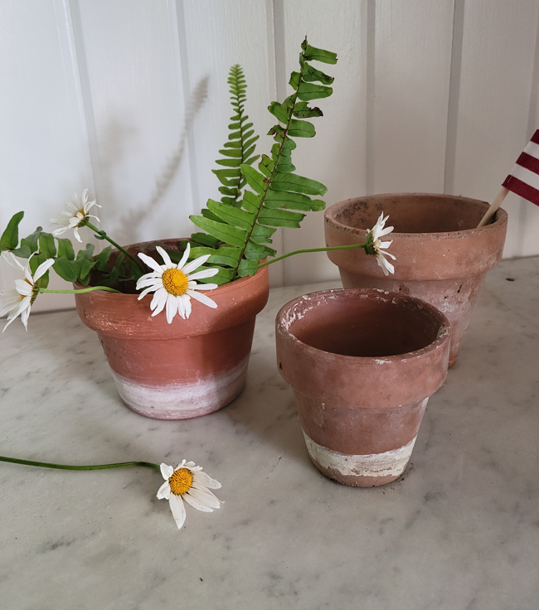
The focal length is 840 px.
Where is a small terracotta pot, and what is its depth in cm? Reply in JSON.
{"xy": [361, 377], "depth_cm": 46.1}
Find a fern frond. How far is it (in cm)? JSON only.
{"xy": [270, 176], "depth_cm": 51.8}
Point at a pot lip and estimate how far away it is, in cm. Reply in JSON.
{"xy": [417, 236], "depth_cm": 55.0}
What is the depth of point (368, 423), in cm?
48.3
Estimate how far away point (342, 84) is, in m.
0.721
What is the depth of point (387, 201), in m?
0.648
